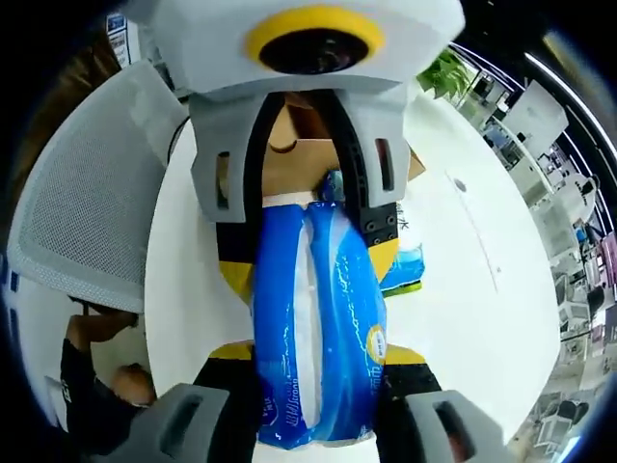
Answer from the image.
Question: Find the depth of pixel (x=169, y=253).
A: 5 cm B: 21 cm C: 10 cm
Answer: B

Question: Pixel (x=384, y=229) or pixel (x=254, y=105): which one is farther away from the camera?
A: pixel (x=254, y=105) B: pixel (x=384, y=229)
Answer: B

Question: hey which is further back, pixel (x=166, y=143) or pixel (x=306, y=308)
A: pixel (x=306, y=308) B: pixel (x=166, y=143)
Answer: B

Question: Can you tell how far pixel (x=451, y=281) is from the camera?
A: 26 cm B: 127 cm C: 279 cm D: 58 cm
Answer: A

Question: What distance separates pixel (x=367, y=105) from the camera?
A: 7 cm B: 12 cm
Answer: A

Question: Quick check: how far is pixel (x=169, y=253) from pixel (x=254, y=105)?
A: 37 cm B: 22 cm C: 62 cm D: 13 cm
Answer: B

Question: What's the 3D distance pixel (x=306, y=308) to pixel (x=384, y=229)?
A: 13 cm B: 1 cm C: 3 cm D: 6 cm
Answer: D

